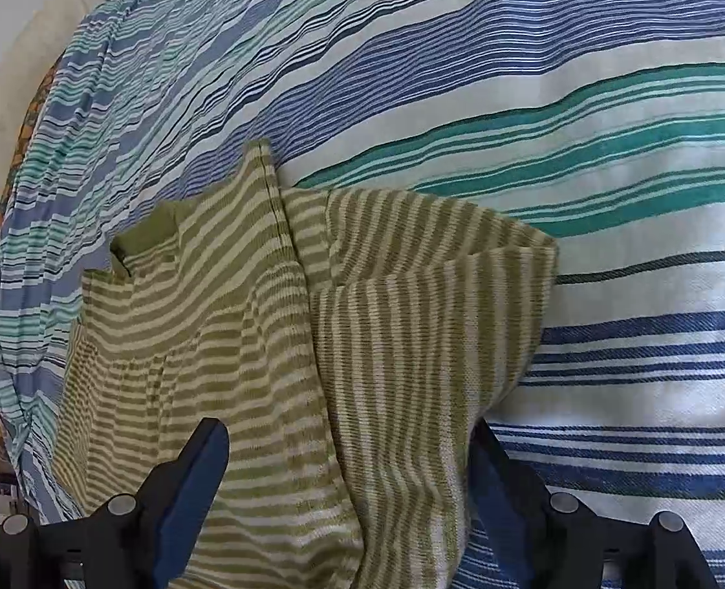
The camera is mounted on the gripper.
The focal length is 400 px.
The smooth woven striped bedsheet seen at (657, 135) appears at a camera distance of 8.2 cm.
The folded green-striped cardigan seen at (269, 381) is at a depth of 14.0 cm.
The bed seen at (625, 148) lies at roughly 8.8 cm from the camera.
Depth-wise, of the spot at (30, 297) and the spot at (658, 271), the nearer is the spot at (658, 271).
Taking the spot at (677, 348) as the reference, the spot at (216, 545) is farther away by 6.7 cm.
From the lens, the spot at (336, 497) is about 11.1 cm away.
